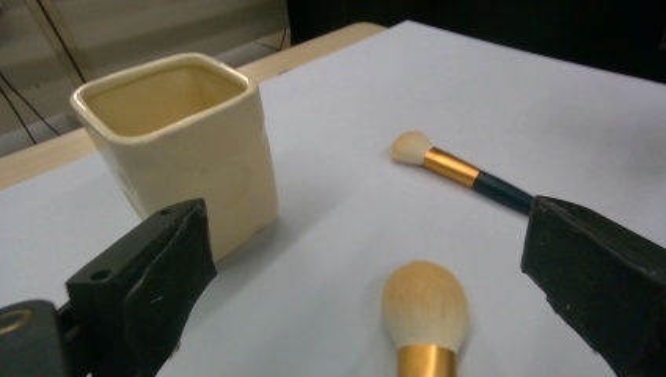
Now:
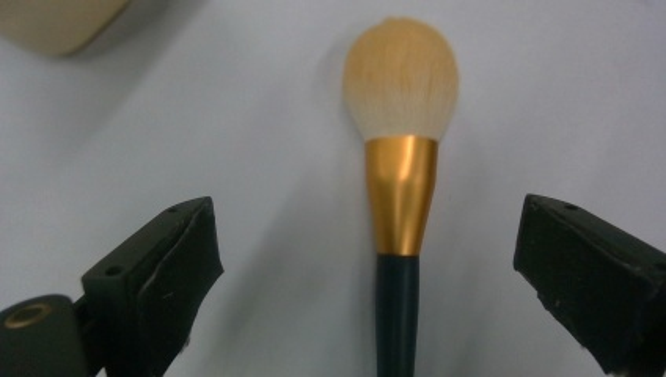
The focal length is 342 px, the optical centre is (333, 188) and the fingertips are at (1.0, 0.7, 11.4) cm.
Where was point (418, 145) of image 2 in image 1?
[439, 354]
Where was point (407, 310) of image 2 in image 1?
out of view
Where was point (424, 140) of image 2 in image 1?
[444, 350]
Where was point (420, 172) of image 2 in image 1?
[442, 374]
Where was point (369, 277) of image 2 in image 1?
out of view
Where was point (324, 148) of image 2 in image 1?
[366, 357]
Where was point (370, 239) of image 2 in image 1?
out of view
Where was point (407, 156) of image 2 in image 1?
[431, 362]
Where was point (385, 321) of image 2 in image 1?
out of view
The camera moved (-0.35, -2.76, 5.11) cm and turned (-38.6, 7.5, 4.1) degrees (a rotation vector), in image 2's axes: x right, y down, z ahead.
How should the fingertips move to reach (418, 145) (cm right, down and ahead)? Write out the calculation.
In image 1: (439, 354)
Lens distortion: small
With the camera's turn undone = (439, 354) rotated by (38.6, -7.5, -4.1) degrees = (387, 104)
Disparity in y = 104 - 145 = -41 px
Pixels from centre = 104 - 188 = -84 px
Depth = (focal length * move down - pixels from centre * move ahead) / disparity = (342 * (-2.76) - (-84) * 5.11) / (-41) = (-943.92 - (-429.24)) / (-41) = -514.68 / (-41) = 12.6 cm
Right of the camera = (x - centre x) * depth / focal length = (418 - 333) * 12.6 / 342 = 3.1 cm
Down from the camera = (y - centre y) * depth / focal length = (145 - 188) * 12.6 / 342 = -1.6 cm
Offset = (right, down, depth) - fingertips = (3.1, -1.6, 12.6) - (1.0, 0.7, 11.4) = (2.1, -2.3, 1.2) cm
Would closing now pinch that exact spot? no
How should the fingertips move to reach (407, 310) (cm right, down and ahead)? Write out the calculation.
In image 1: out of view, so can't triangulate
Depth: about 12.8 cm
Right of the camera = (x - centre x) * depth / focal length = (407 - 333) * 12.8 / 342 = 2.8 cm
Down from the camera = (y - centre y) * depth / focal length = (310 - 188) * 12.8 / 342 = 4.6 cm
Offset = (right, down, depth) - fingertips = (2.8, 4.6, 12.8) - (1.0, 0.7, 11.4) = (1.8, 3.9, 1.4) cm
Would closing now pinch that exact spot? no
